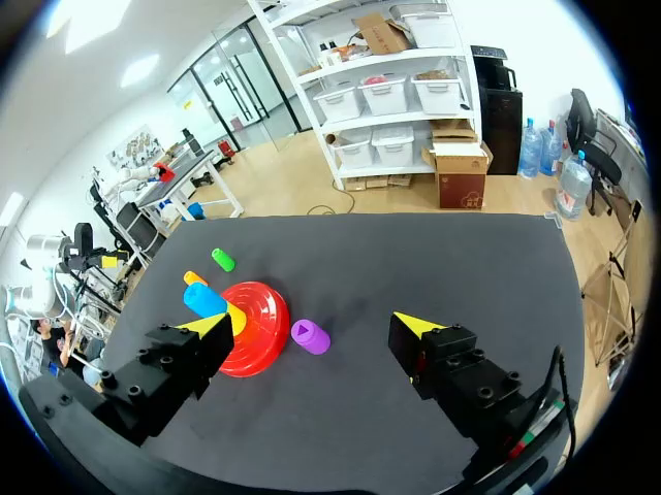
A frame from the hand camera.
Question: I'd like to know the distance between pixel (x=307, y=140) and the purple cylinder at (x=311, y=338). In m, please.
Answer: 3.288 m

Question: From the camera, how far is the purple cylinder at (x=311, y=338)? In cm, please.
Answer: 23.8 cm

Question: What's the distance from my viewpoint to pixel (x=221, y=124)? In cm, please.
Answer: 417.9 cm

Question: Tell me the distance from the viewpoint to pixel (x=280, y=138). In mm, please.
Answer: 3751 mm

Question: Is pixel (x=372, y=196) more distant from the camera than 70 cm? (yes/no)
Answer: Yes

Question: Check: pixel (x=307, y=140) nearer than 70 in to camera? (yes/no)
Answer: No

